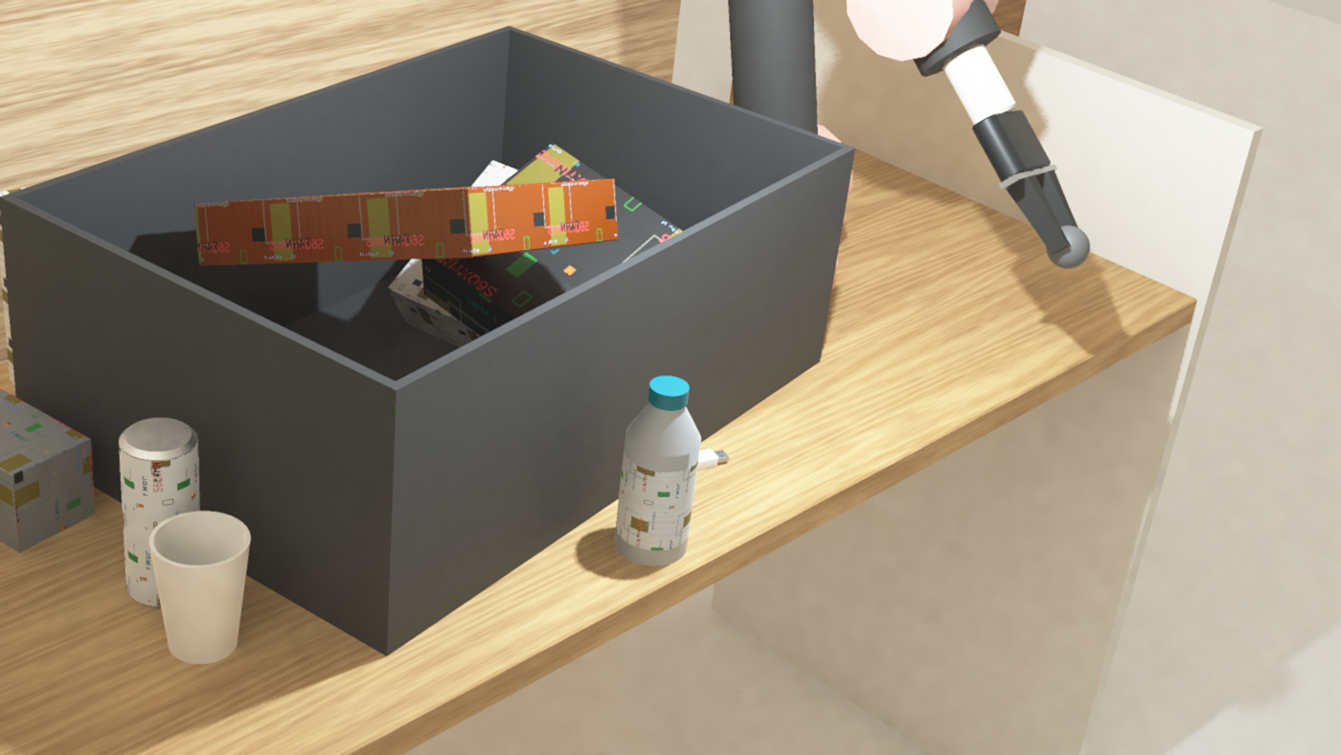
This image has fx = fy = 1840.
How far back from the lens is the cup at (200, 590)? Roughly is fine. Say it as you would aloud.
one hundred twenty-four centimetres

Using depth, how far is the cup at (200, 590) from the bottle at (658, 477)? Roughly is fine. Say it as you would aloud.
thirty-five centimetres

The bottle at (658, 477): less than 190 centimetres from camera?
yes

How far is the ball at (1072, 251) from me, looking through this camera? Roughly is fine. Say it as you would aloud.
one hundred sixty-eight centimetres

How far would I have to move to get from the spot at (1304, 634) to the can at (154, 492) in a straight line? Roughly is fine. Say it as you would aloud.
two hundred one centimetres

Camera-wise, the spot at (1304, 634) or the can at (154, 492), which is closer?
the can at (154, 492)

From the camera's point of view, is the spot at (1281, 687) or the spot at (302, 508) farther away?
the spot at (1281, 687)

